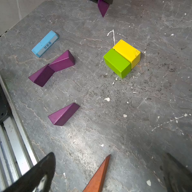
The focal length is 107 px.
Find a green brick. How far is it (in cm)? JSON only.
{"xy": [117, 62], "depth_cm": 23.4}
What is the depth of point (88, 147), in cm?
21.7
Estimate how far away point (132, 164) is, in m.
0.194
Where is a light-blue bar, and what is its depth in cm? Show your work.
Position in the image: (45, 44)
Opposite edges: (35, 54), (56, 33)
Span in pixels = sqrt((56 - 35)**2 + (54 - 33)**2) = 30 px
Actual span ~ 8.6 cm
Depth = focal length * actual span / span in pixels = 107 * 8.6 / 30 = 30.7 cm
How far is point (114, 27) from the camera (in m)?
0.308
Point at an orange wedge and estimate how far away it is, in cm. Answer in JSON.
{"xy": [98, 177], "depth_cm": 17.1}
